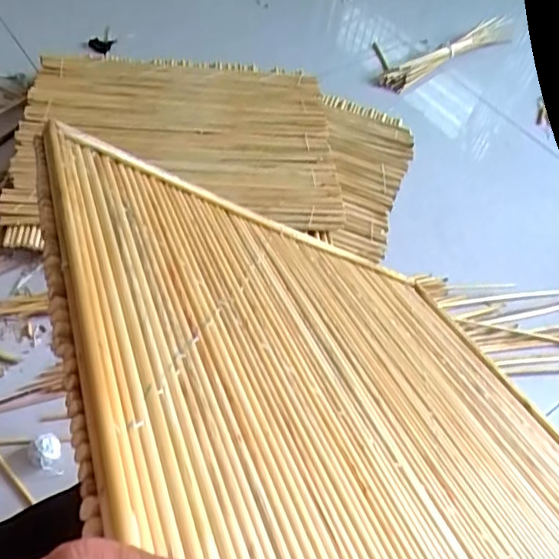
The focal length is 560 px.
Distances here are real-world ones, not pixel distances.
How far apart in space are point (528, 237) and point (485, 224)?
10.1cm

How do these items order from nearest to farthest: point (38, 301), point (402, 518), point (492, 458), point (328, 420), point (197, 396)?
point (197, 396) < point (402, 518) < point (328, 420) < point (492, 458) < point (38, 301)

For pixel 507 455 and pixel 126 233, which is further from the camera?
pixel 507 455

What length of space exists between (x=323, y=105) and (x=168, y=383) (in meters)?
0.965

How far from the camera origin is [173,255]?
32.2 centimetres

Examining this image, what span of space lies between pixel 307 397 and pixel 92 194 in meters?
0.161

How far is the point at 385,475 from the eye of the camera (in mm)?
282

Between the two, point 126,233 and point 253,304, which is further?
point 253,304

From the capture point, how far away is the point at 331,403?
0.305 metres

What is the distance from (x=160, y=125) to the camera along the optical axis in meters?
0.951

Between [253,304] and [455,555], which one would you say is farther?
[253,304]

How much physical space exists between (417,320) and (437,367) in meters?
0.079

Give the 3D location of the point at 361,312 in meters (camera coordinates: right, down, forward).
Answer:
(0.066, 0.026, 0.448)

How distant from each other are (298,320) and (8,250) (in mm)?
585

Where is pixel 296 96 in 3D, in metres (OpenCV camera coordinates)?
(0.034, -0.360, 1.082)

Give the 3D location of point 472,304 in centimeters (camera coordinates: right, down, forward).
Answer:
(30.4, 3.9, 88.6)

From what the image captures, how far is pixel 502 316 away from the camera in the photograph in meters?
0.883

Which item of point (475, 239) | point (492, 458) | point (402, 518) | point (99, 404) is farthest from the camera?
point (475, 239)

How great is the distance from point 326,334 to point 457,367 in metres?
0.160

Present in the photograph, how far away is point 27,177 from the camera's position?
0.797 metres

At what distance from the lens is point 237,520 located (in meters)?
0.201

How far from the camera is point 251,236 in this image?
1.399 ft

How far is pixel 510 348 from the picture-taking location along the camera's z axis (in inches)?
33.58
